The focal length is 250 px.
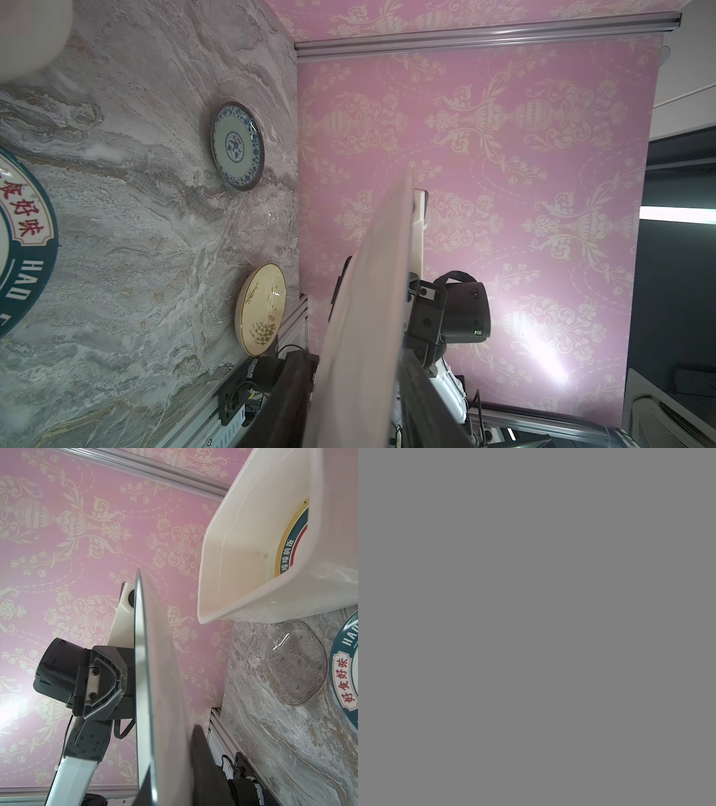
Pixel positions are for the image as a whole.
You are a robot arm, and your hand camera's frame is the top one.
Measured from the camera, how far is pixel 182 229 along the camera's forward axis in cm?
37.1

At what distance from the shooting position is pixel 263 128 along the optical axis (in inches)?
22.71

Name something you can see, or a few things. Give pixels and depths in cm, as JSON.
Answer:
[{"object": "blue-patterned plate", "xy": [237, 146], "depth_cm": 48.2}]

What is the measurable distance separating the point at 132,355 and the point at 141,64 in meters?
0.334

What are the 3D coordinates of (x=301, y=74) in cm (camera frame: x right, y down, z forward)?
(-17.0, -42.8, 79.4)

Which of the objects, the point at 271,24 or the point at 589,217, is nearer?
the point at 271,24

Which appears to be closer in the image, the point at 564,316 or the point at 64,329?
the point at 64,329

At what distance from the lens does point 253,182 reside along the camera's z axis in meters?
0.519

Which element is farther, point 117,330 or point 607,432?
point 607,432

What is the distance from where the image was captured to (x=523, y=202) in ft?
2.331

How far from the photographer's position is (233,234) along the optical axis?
48.6 centimetres

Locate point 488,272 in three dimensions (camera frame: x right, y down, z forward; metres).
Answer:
(0.394, 0.148, 0.745)

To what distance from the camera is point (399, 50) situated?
73.4cm

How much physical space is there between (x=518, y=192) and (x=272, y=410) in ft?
2.675

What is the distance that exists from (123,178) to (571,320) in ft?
3.370

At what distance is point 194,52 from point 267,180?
26.4 cm

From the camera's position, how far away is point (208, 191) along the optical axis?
0.422 m

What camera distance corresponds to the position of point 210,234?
0.427 meters
